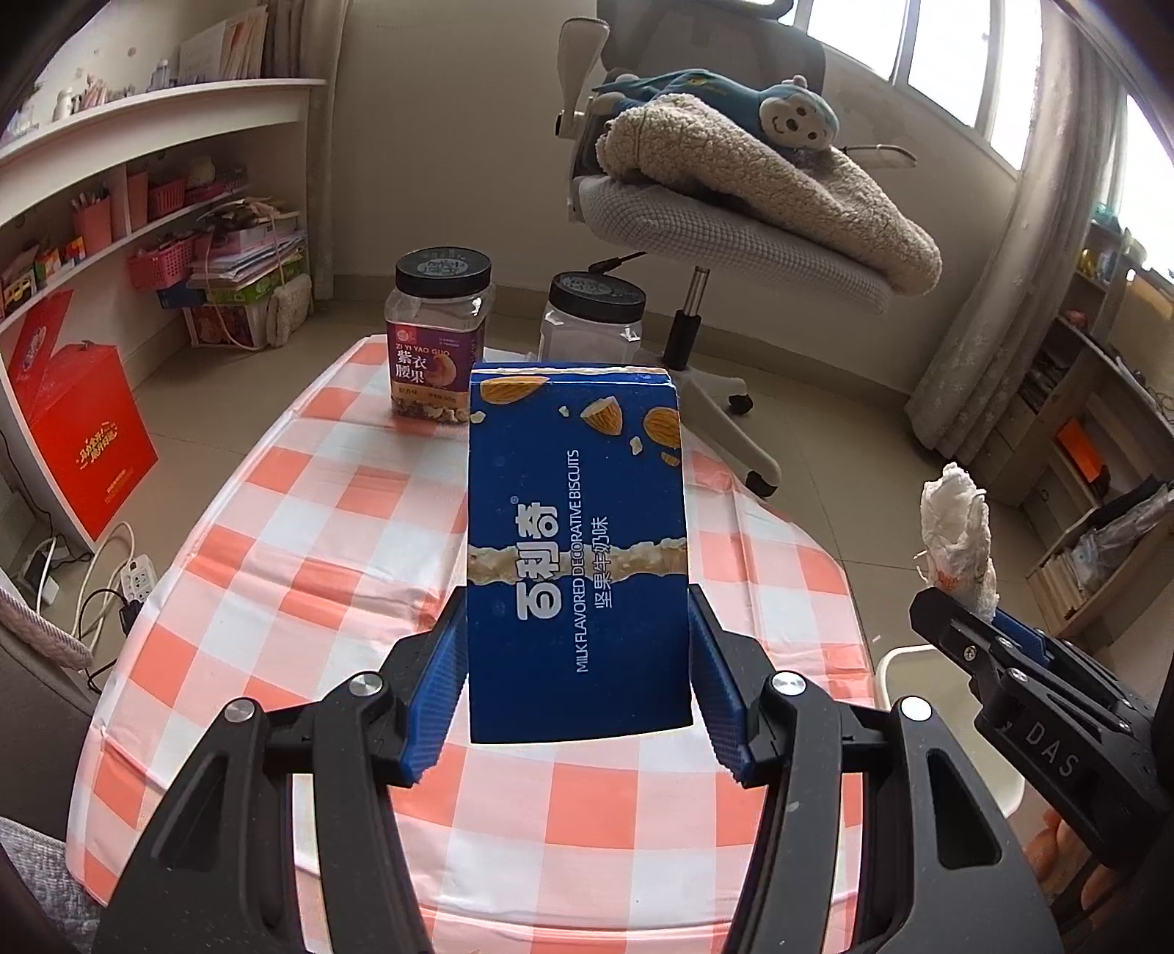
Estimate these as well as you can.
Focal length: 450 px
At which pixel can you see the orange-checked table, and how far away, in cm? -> (309,558), 32.1 cm
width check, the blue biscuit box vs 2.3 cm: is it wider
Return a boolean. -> True
